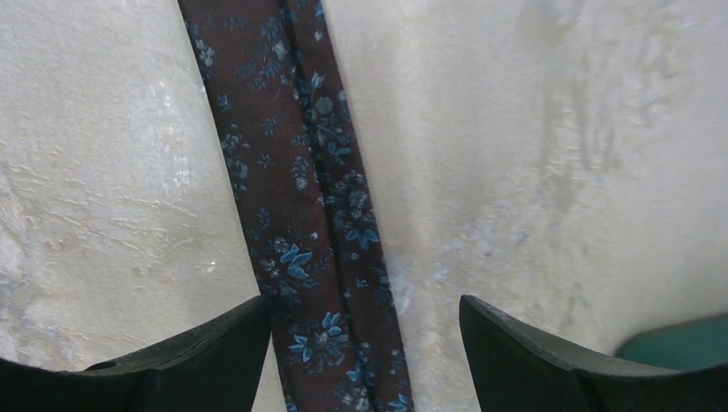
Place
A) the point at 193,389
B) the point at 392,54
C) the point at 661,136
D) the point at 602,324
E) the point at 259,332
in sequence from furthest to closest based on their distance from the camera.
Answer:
the point at 602,324, the point at 661,136, the point at 392,54, the point at 259,332, the point at 193,389

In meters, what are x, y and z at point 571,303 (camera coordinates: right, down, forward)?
(0.103, 0.048, 0.190)

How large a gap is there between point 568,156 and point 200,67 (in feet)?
0.520

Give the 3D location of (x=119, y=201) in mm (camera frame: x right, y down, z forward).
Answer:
(-101, -4, 149)

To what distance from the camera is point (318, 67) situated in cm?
14.3

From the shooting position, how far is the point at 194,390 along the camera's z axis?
3.12 inches

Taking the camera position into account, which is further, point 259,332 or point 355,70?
point 355,70

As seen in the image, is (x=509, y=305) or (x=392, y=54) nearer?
(x=392, y=54)

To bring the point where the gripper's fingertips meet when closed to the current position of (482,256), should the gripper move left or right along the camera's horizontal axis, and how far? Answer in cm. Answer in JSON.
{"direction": "right", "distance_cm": 5.5}

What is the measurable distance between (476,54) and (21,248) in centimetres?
20.1

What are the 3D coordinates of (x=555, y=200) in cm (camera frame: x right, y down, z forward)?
(8.6, -0.5, 17.2)

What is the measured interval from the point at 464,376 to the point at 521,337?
11.6 cm

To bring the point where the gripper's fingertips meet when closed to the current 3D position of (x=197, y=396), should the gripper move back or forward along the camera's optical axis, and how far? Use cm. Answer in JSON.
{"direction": "back", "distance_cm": 6.5}

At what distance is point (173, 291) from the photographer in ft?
0.532

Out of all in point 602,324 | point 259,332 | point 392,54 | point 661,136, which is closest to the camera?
point 259,332

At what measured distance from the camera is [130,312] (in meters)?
0.163

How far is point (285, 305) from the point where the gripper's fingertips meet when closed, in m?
0.041

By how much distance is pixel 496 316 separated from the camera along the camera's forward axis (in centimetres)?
11.2

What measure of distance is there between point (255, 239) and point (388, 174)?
63 mm

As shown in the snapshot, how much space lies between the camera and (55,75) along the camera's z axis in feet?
0.439

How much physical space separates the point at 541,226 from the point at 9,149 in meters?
0.222

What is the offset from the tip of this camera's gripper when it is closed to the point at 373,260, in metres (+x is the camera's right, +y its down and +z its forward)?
(0.003, -0.014, 0.021)

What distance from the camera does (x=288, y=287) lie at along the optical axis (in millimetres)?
163

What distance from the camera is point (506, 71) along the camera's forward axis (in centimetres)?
15.3

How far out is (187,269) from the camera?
0.160m

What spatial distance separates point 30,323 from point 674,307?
31.4cm

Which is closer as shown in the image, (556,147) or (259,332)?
(259,332)
